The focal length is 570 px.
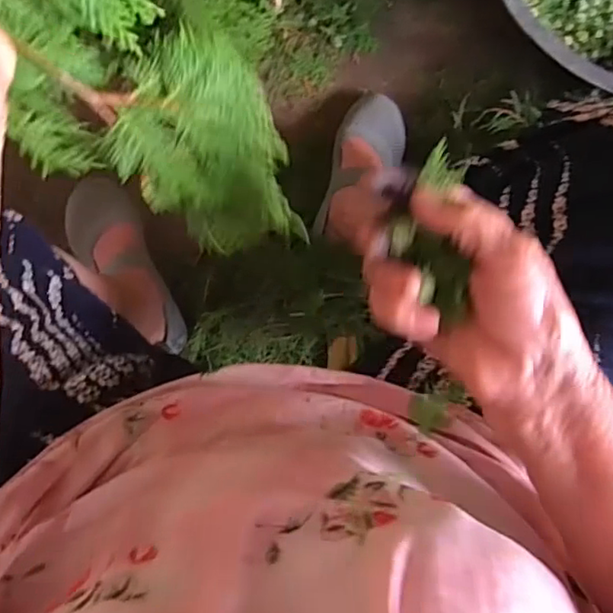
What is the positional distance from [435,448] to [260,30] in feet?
1.778

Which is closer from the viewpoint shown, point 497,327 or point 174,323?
point 497,327

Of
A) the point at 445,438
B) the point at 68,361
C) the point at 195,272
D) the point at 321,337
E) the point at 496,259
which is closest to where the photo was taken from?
the point at 496,259

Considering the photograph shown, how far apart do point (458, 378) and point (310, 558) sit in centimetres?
11.1

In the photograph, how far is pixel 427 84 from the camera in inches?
27.78

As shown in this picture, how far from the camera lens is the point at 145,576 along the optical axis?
24.4 cm

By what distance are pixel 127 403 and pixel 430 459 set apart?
19.5 cm

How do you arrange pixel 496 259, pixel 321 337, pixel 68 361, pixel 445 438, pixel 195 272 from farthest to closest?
pixel 195 272
pixel 321 337
pixel 68 361
pixel 445 438
pixel 496 259

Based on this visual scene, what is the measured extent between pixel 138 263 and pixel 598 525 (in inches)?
20.87

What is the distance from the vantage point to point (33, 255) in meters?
0.432

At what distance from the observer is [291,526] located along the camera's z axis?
0.850ft

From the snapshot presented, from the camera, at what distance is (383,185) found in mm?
288

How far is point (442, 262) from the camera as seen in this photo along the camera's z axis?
0.931 feet

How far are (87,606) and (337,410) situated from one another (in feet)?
0.617

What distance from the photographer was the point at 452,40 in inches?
27.32

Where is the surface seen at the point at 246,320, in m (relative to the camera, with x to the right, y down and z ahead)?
(-0.072, 0.013, 0.669)

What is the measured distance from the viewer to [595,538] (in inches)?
10.99

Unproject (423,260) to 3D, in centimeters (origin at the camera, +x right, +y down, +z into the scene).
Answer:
(5.9, -2.5, 28.9)

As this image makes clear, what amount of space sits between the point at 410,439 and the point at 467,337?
0.329ft

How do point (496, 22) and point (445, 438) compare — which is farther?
point (496, 22)

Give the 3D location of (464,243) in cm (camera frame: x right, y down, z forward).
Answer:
(7.4, -3.1, 26.7)

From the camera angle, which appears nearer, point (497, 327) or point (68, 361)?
point (497, 327)

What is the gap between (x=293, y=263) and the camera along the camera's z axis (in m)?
0.640
